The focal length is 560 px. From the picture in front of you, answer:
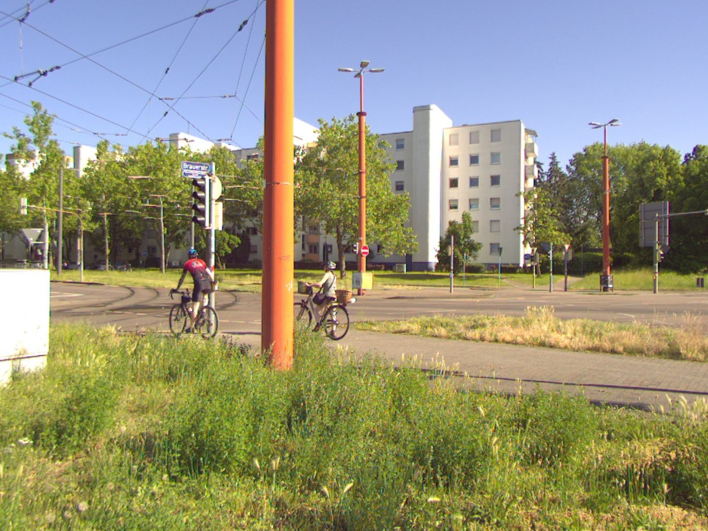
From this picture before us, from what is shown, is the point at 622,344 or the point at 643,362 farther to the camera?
the point at 622,344

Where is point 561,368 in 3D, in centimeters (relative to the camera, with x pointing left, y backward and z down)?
(-296, -830, 142)

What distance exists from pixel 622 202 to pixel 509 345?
76.2m

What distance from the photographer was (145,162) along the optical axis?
173 ft

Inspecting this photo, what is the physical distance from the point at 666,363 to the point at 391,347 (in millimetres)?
4344

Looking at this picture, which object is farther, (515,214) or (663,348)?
(515,214)

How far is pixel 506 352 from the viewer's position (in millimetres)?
9784

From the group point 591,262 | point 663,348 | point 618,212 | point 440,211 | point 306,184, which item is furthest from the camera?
point 618,212

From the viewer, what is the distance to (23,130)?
140 ft

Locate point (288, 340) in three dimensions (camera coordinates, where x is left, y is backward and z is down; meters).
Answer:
(0.93, -7.71, 1.00)

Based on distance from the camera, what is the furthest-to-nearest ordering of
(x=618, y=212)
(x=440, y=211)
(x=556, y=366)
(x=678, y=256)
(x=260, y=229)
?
(x=618, y=212), (x=440, y=211), (x=678, y=256), (x=556, y=366), (x=260, y=229)

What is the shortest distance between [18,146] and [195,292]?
38.6m

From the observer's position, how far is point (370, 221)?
2100 inches

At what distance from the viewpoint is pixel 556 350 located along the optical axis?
32.9 feet

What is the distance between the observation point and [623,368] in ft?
27.9

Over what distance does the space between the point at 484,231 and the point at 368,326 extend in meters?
61.7

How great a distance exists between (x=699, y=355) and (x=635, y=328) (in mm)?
1400

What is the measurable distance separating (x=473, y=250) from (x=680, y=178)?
24.8 m

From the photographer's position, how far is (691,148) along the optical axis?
81.1 meters

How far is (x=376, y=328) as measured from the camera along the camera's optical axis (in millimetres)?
13063

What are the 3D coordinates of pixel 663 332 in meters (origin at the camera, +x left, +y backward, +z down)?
(-5.82, -11.09, 1.22)

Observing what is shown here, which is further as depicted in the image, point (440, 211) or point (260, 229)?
point (440, 211)

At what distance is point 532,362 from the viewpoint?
8779 mm
